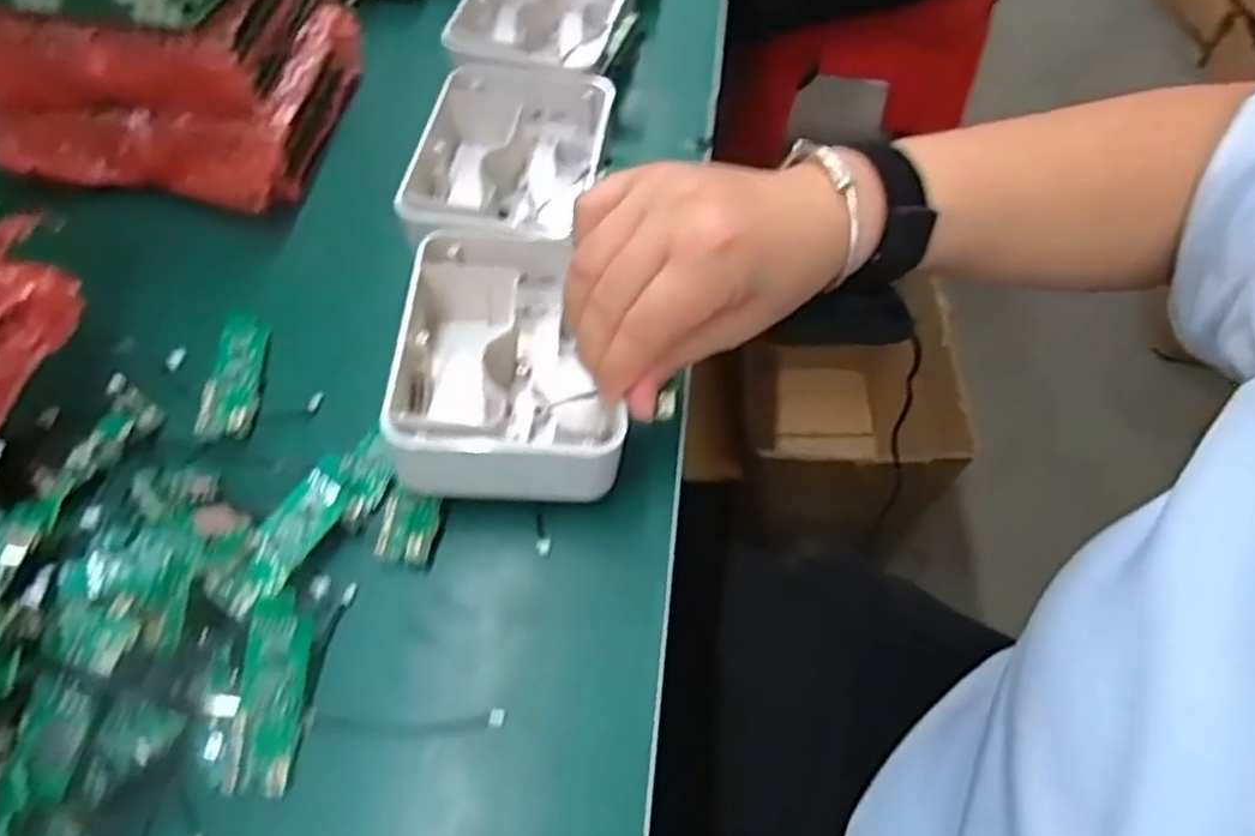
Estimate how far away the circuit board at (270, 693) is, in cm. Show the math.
Opposite edges: (286, 589), (261, 796)
Real span: about 8.0 cm
Apparent span = sqrt((286 - 261)^2 + (796 - 589)^2) = 209 px
Focal length: about 760 px
Depth = focal length * real span / apparent span = 760 * 8.0 / 209 = 29.1 cm
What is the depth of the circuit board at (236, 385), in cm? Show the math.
Opposite edges: (247, 314), (215, 441)
Real span: about 6.5 cm
Apparent span = sqrt((247 - 215)^2 + (441 - 314)^2) = 131 px
Depth = focal length * real span / apparent span = 760 * 6.5 / 131 = 37.7 cm
